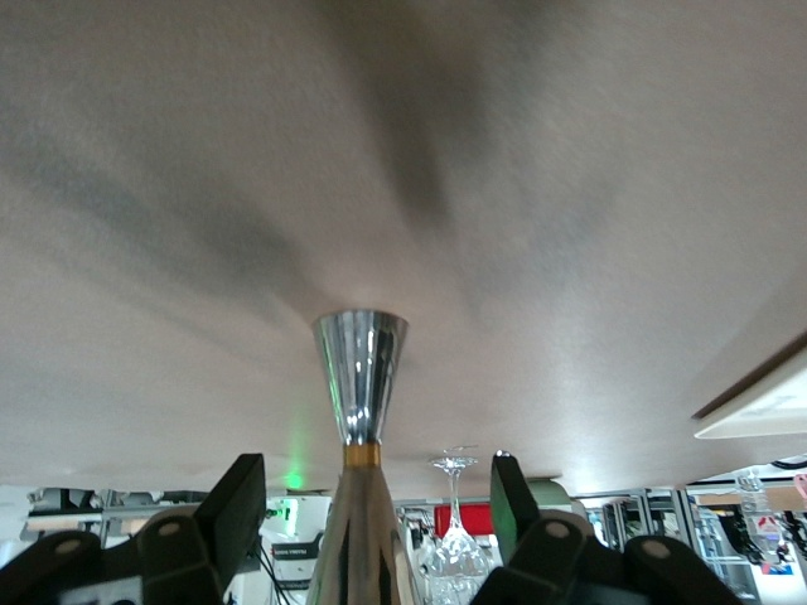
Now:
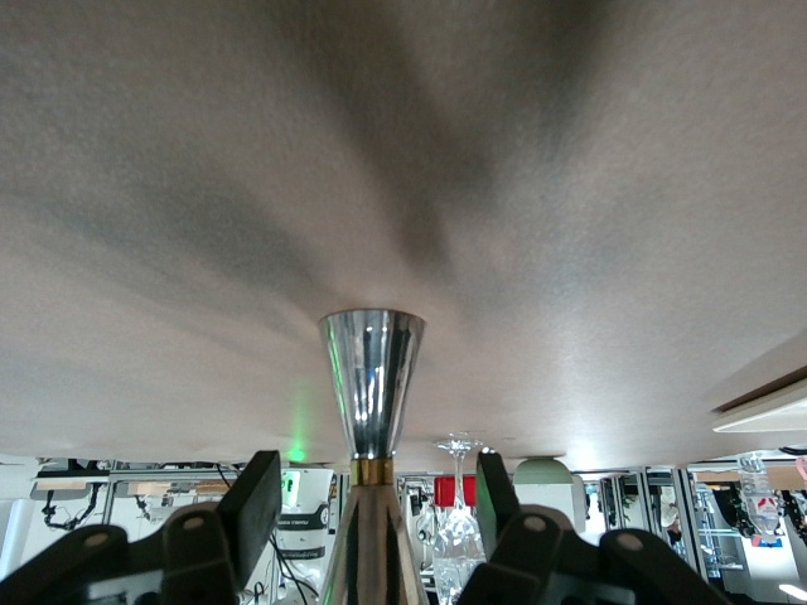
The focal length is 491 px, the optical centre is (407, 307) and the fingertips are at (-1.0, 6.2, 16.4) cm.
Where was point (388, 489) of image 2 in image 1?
[378, 474]
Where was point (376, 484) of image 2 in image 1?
[365, 467]
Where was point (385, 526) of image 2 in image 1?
[375, 506]
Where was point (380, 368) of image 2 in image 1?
[367, 360]
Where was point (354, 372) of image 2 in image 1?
[345, 366]
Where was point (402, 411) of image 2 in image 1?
[388, 402]
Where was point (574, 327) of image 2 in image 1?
[551, 320]
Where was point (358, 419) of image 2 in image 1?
[348, 408]
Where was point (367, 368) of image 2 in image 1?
[356, 361]
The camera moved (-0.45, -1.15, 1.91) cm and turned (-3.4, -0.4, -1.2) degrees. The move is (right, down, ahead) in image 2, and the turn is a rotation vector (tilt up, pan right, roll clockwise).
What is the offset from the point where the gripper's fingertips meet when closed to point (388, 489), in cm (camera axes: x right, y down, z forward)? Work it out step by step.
Same point in image 1: (378, 474)
Lens distortion: small
Corrected for the turn = (378, 474) rotated by (3.4, 0.4, 1.2) degrees = (379, 441)
Parallax in y = 441 - 489 = -48 px
Pixels from centre = 441 - 307 = 134 px
Depth = (focal length · move down - pixels from centre · move ahead) / parallax = (491 · (-1.15) - 134 · 1.91) / (-48) = (-564.65 - 255.94) / (-48) = -820.59 / (-48) = 17.1 cm
Right of the camera = (x - centre x) · depth / focal length = (388 - 407) · 17.1 / 491 = -0.7 cm
Down from the camera = (y - centre y) · depth / focal length = (489 - 307) · 17.1 / 491 = 6.3 cm
Offset = (right, down, depth) - fingertips = (-0.7, 6.3, 17.1) - (-1.0, 6.2, 16.4) = (0.3, 0.1, 0.7) cm
Between the fingers? maybe
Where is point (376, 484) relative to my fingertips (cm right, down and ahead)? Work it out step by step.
Same point in image 1: (365, 467)
Lens distortion: small
Corrected for the turn = (365, 467) rotated by (3.4, 0.4, 1.2) degrees = (366, 434)
Parallax in y = 434 - 484 = -50 px
Pixels from centre = 434 - 307 = 127 px
Depth = (focal length · move down - pixels from centre · move ahead) / parallax = (491 · (-1.15) - 127 · 1.91) / (-50) = (-564.65 - 242.57) / (-50) = -807.22 / (-50) = 16.1 cm
Right of the camera = (x - centre x) · depth / focal length = (376 - 407) · 16.1 / 491 = -1.0 cm
Down from the camera = (y - centre y) · depth / focal length = (484 - 307) · 16.1 / 491 = 5.8 cm
Offset = (right, down, depth) - fingertips = (-1.0, 5.8, 16.1) - (-1.0, 6.2, 16.4) = (0.0, -0.4, -0.3) cm
Between the fingers? yes
